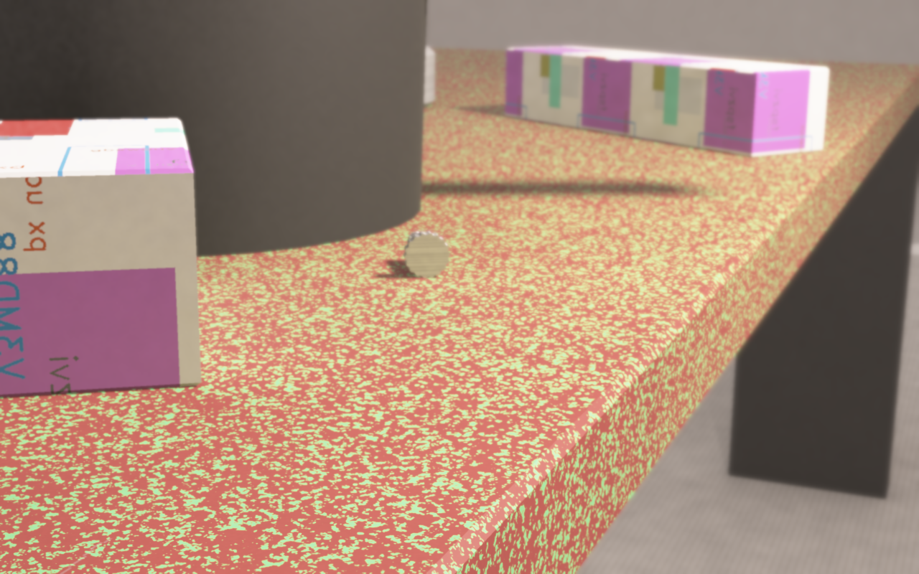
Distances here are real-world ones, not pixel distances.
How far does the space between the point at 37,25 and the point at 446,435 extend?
0.19m

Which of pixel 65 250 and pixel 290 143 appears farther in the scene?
pixel 290 143

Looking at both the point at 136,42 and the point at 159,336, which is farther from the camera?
the point at 136,42

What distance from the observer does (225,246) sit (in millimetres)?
366

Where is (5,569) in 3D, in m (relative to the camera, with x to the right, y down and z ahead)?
(-0.061, 0.038, 0.175)

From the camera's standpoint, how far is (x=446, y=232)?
1.317ft

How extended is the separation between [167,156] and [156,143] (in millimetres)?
20

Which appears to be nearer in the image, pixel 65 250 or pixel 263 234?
pixel 65 250

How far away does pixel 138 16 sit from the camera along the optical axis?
0.34 m

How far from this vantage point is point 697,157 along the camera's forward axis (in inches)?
22.47

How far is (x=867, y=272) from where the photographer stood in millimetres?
2356

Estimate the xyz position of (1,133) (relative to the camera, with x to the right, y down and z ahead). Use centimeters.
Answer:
(-10.1, -3.4, 28.8)

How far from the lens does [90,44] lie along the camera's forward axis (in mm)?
345

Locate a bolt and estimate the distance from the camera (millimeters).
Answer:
(426, 254), 340 millimeters

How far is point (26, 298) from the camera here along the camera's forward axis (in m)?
0.24

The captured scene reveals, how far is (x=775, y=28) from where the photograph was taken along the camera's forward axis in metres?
4.29

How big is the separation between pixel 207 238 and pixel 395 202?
6.7cm
